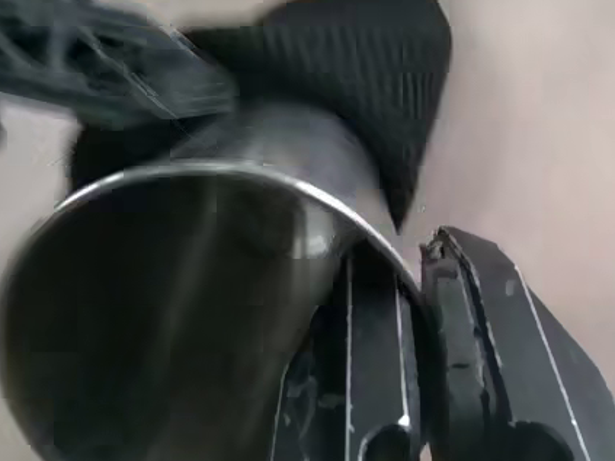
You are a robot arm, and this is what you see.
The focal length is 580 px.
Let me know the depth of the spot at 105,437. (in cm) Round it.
Approximately 9 centimeters.
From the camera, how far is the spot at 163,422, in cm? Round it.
10 centimeters or so.
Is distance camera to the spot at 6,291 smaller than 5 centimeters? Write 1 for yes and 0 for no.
0
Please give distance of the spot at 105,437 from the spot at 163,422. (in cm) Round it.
approx 1 centimeter
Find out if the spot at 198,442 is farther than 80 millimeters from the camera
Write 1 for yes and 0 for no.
1
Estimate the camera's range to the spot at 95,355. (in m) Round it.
It's 0.10 meters away.
